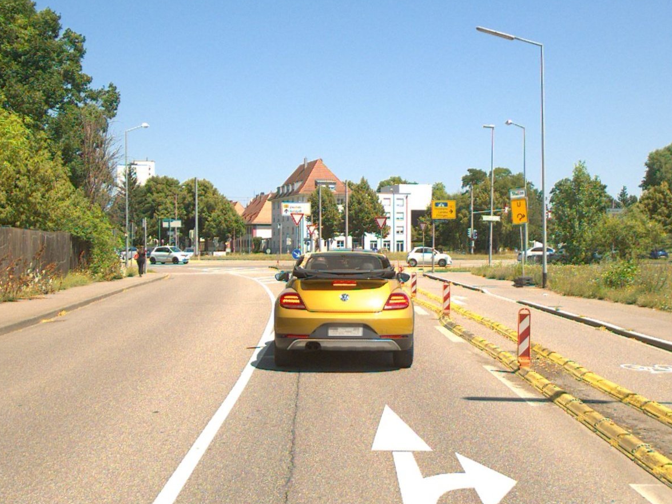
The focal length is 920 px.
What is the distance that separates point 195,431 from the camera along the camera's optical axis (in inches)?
306

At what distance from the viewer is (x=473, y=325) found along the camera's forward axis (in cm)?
1800

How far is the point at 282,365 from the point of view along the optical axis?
448 inches

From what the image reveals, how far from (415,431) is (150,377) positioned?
14.6ft

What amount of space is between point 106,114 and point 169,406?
48134mm

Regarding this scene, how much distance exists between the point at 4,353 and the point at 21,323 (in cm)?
493

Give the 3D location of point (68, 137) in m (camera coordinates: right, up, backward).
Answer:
(-14.39, 5.90, -49.73)

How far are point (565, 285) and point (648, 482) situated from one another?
82.9 ft

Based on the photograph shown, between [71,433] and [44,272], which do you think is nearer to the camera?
[71,433]

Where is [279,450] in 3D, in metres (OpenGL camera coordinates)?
(-0.43, -1.43, -7.01)

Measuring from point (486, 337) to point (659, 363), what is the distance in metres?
3.77

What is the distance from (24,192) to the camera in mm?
41524

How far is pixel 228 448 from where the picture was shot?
7.10 m

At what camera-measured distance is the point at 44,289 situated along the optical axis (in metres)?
30.2

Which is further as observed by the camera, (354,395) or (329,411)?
(354,395)

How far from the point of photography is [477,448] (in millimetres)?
7144

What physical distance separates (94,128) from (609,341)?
39207 millimetres

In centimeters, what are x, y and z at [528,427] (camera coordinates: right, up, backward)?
(166, -144, -795)

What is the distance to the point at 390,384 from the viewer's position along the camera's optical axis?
10.3 meters

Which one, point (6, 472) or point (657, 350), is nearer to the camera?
point (6, 472)

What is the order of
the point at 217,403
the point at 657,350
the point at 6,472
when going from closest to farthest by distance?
the point at 6,472 → the point at 217,403 → the point at 657,350

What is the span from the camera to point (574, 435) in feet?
25.2

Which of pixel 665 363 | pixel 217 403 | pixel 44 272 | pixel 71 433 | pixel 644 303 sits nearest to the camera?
pixel 71 433
